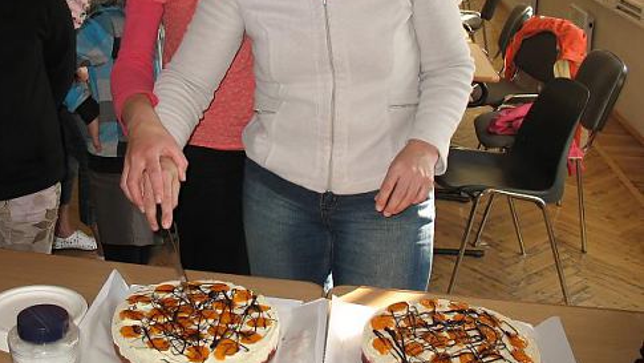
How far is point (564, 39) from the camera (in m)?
3.812
